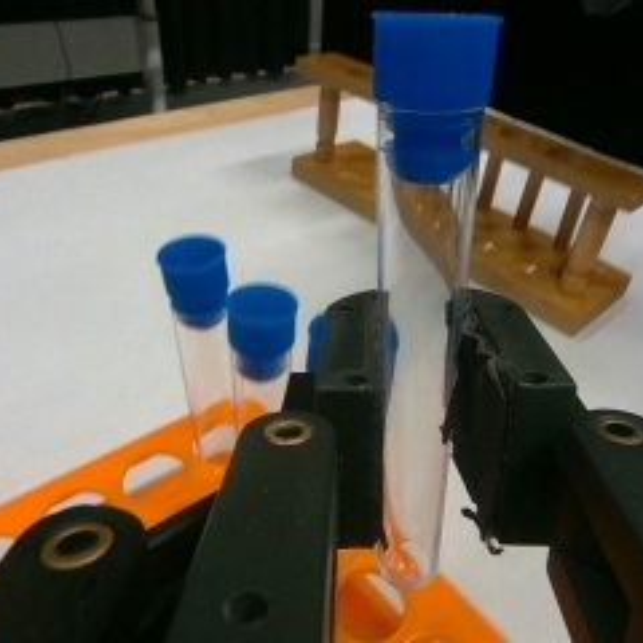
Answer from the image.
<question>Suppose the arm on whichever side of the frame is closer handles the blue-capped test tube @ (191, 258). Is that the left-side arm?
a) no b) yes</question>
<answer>b</answer>
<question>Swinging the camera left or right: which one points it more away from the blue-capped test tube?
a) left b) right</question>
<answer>b</answer>
